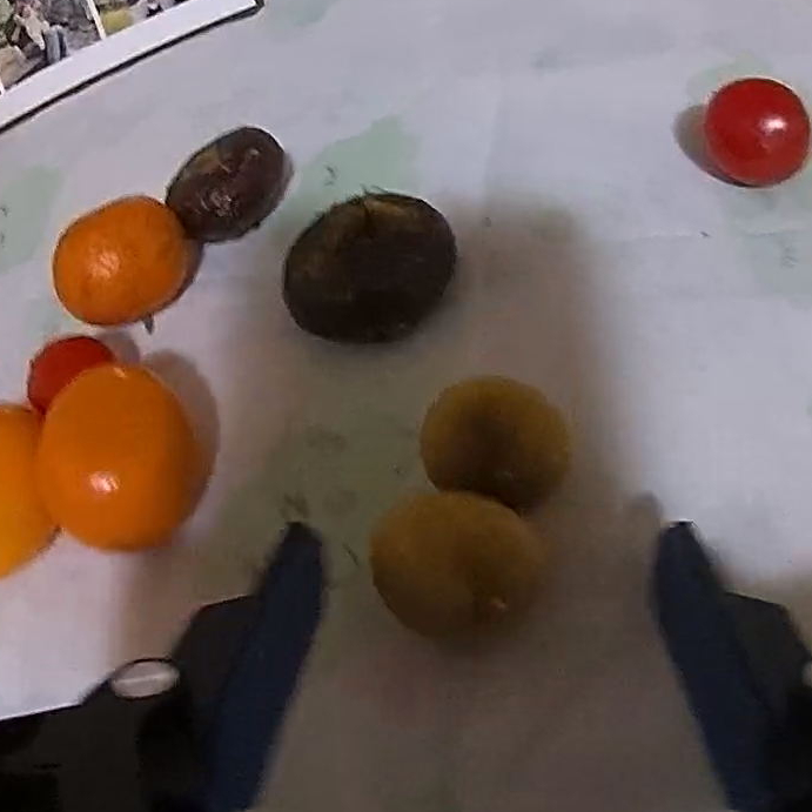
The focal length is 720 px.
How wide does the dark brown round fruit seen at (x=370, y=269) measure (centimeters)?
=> 4.0 cm.
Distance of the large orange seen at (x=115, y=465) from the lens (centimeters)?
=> 12.9 cm.
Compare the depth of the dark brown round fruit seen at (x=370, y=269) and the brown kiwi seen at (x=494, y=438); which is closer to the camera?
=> The brown kiwi.
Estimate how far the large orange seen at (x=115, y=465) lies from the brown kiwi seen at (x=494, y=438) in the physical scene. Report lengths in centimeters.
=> 7.5 cm.
